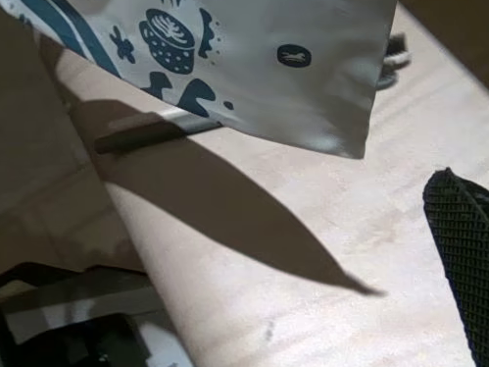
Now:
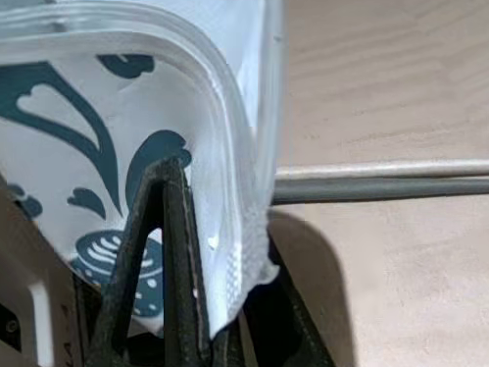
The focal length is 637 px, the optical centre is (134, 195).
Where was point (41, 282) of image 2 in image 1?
out of view
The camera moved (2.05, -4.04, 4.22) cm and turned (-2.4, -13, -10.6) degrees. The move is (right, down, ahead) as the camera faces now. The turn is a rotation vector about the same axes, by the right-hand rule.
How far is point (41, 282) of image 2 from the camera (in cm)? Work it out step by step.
In image 1: out of view, so can't triangulate
Depth ≈ 43.9 cm
